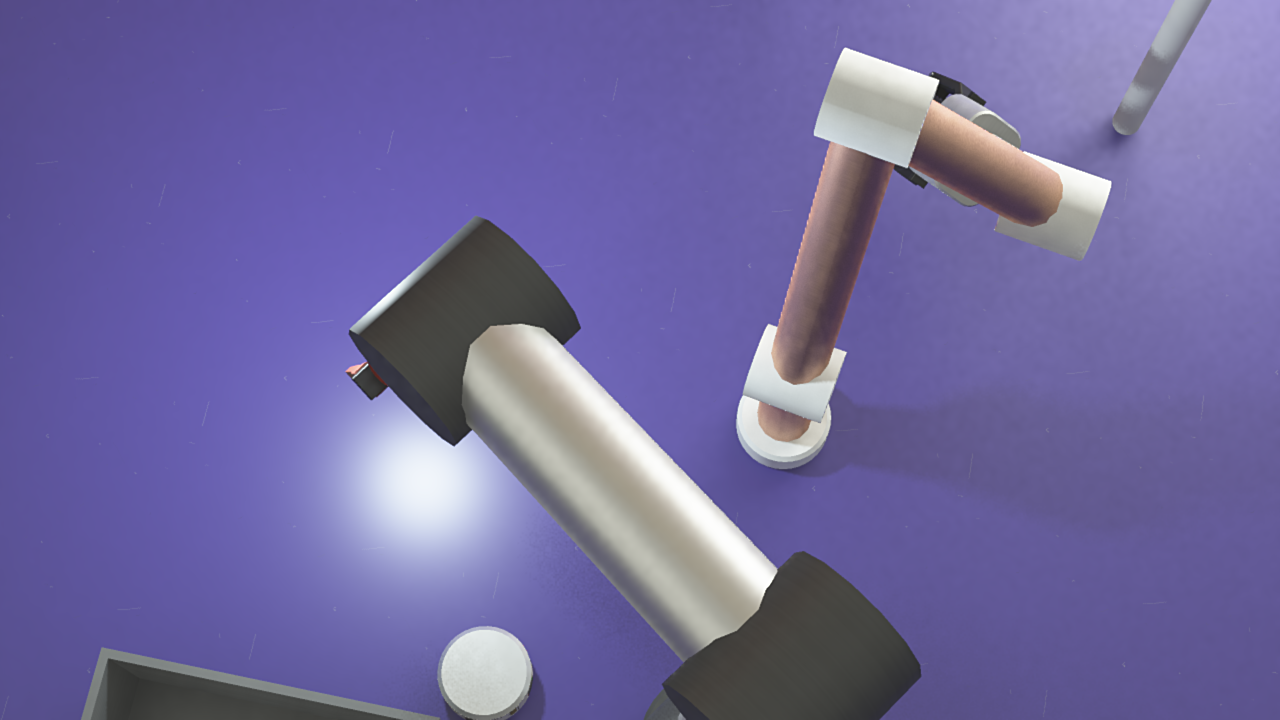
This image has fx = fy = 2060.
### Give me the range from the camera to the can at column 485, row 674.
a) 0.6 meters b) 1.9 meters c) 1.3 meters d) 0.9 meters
b

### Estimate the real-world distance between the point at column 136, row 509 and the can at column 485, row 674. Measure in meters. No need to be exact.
0.4 meters.

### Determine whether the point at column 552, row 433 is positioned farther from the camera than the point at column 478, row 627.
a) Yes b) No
b

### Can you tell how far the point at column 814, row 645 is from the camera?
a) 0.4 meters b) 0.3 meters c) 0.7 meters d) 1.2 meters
d

